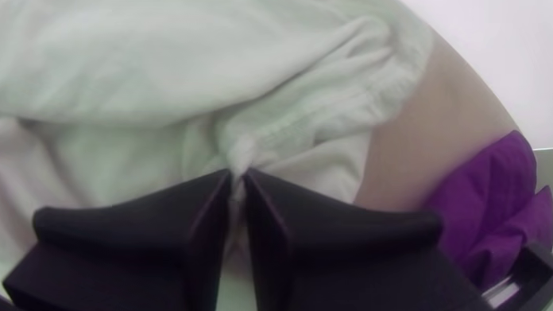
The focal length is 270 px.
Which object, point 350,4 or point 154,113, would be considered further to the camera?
point 350,4

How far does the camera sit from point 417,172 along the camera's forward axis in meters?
0.17

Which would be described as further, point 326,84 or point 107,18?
point 326,84

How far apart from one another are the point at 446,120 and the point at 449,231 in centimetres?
9.5

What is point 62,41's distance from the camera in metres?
0.08

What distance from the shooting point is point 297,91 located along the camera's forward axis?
0.12m

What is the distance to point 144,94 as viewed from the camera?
0.312ft

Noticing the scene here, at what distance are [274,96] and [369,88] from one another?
0.167 ft

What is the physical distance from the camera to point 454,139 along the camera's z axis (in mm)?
189

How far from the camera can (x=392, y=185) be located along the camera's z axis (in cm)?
16.5

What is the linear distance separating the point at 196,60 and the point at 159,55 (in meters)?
0.02

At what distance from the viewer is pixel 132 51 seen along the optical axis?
0.09 meters

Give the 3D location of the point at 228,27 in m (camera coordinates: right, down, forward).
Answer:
(-0.021, -0.057, 0.111)

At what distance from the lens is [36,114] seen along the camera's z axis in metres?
0.08

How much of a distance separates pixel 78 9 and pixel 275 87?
0.10m

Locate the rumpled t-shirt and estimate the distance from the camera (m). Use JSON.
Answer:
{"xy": [121, 41], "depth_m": 0.090}

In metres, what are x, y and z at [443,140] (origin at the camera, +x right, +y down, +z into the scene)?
(0.130, -0.005, 0.184)
